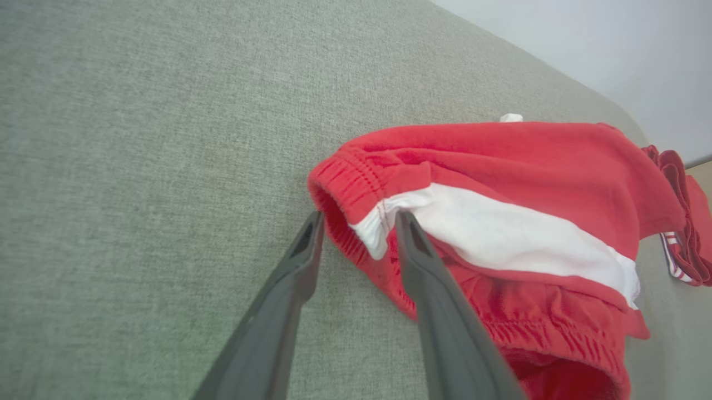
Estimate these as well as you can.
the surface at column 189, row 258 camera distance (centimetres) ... 10.8
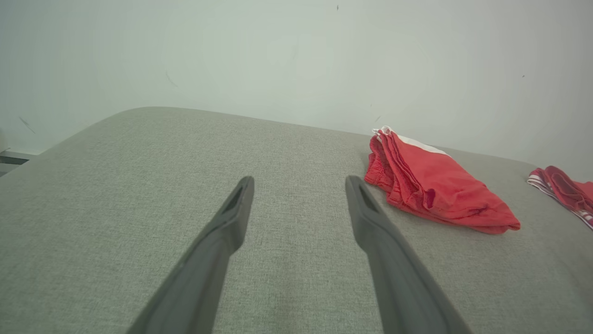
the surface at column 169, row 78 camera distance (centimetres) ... 59.2
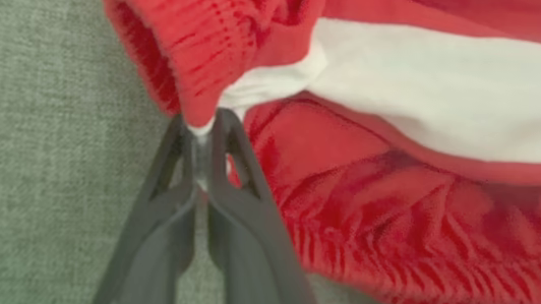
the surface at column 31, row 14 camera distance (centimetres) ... 10.5
